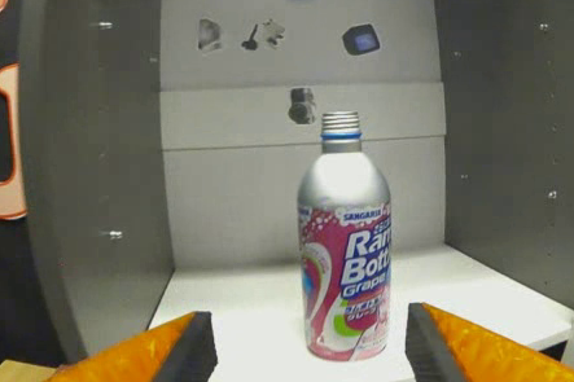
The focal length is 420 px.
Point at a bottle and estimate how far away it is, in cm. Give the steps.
Position in the image: (342, 198)
Edges: (299, 237), (390, 234)
Apparent size = √((390 - 299)² + (237 - 234)²) = 91 px
Physical size ≈ 5.9 cm
Depth = focal length × physical size / apparent size = 420 × 5.9 / 91 = 27.2 cm
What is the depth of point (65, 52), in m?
0.205
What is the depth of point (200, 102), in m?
0.476
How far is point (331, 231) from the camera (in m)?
0.256
